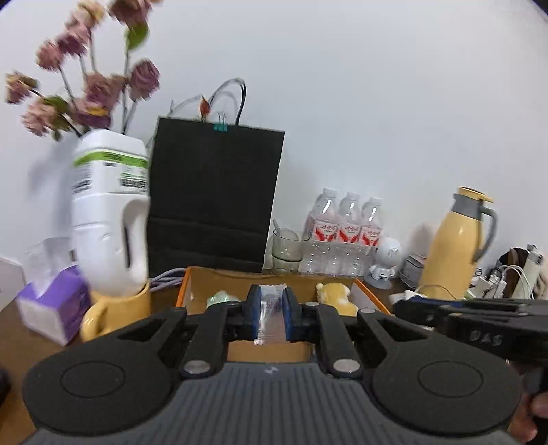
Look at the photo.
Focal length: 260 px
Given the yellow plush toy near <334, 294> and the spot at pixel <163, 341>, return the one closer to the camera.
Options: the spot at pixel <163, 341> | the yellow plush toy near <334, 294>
the spot at pixel <163, 341>
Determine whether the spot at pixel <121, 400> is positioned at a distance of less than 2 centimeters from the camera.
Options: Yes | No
No
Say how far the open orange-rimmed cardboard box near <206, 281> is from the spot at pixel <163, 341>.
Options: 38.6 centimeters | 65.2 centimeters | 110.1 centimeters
38.6 centimeters
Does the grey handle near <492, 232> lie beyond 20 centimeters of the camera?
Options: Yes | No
Yes
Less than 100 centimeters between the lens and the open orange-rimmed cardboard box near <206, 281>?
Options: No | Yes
Yes
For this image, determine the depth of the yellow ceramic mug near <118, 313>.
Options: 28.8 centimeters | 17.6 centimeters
28.8 centimeters
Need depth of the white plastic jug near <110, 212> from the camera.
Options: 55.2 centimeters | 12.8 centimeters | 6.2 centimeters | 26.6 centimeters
26.6 centimeters
